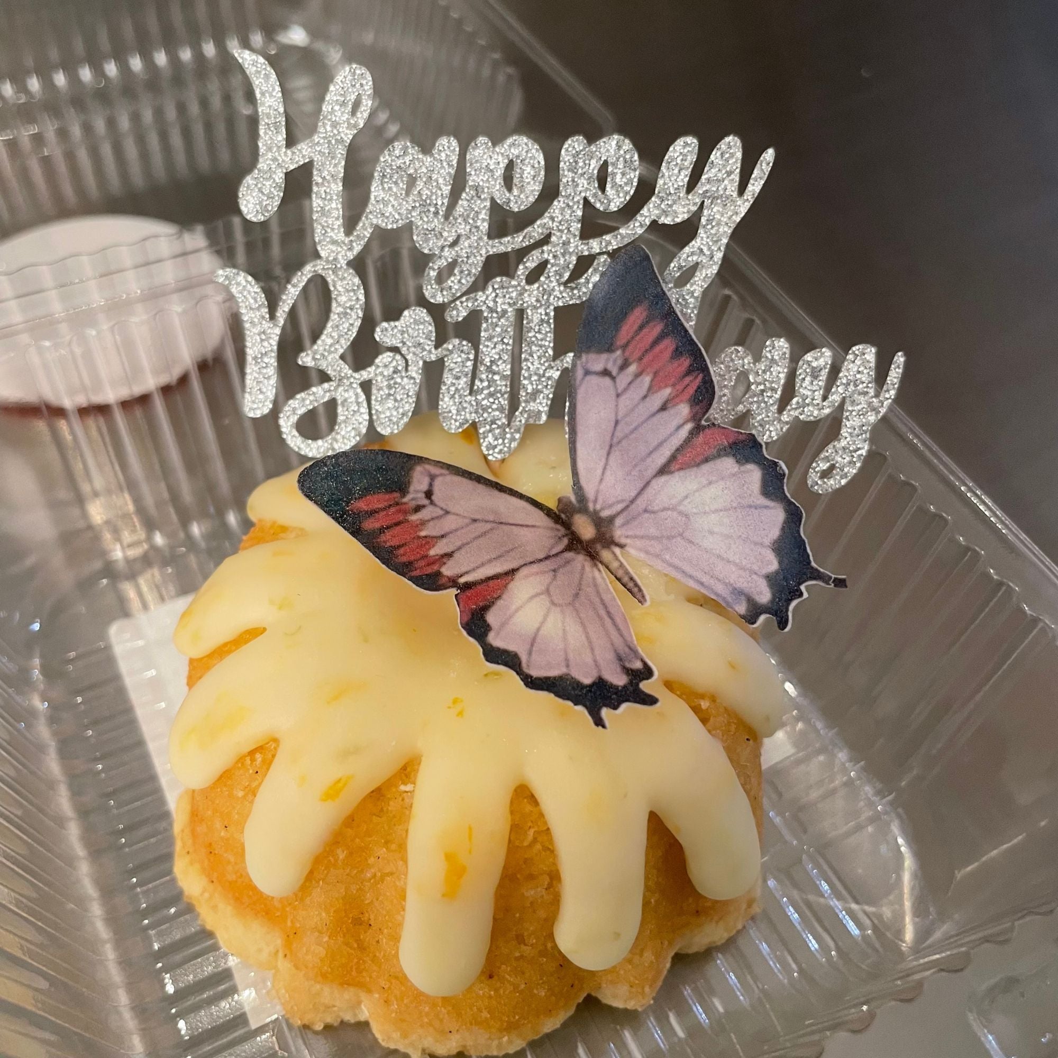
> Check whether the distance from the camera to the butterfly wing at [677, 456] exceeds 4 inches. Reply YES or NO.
YES.
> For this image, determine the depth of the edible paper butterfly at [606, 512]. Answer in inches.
About 8.7 inches.
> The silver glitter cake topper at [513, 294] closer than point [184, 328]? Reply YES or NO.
YES.
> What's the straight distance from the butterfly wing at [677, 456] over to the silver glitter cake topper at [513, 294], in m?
About 0.040 metres.
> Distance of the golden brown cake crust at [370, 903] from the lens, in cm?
About 23.4 centimetres.
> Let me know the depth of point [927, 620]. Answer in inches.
About 11.2 inches.
